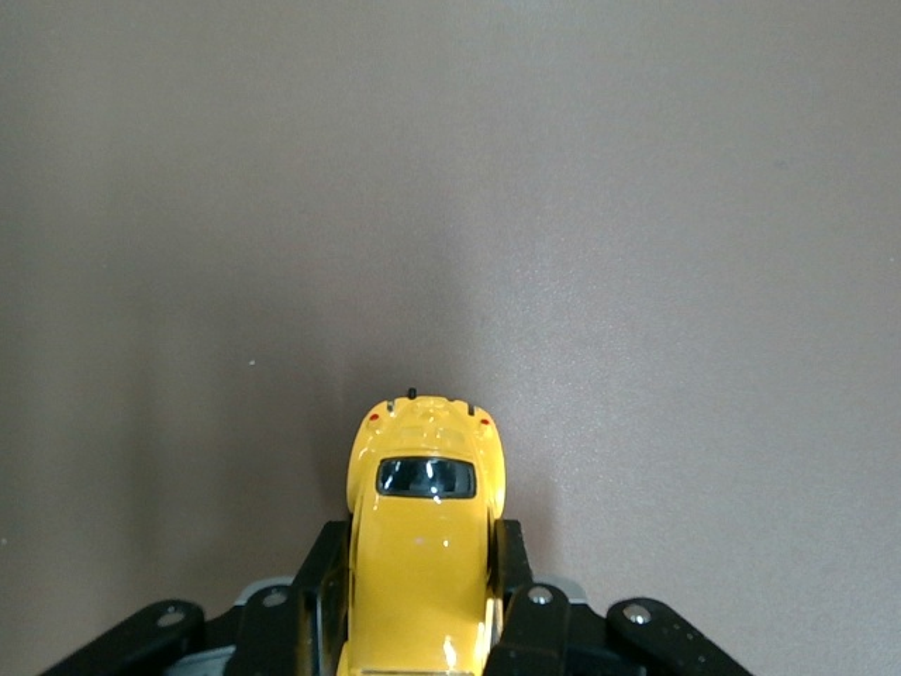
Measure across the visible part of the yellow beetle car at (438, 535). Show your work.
Actual size ≈ 3.3 cm
Endpoints: (353, 531), (492, 538)
Size in pixels = √((492 − 353)² + (538 − 531)²) = 139 px
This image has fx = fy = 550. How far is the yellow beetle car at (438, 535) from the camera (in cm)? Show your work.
Depth = focal length × actual size / size in pixels = 550 × 3.3 / 139 = 13.1 cm
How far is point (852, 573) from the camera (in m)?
0.171
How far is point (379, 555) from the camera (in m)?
0.126
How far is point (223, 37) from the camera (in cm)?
17.8
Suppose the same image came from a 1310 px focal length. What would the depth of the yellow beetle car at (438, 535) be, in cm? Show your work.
Depth = focal length × actual size / size in pixels = 1310 × 3.3 / 139 = 31.1 cm
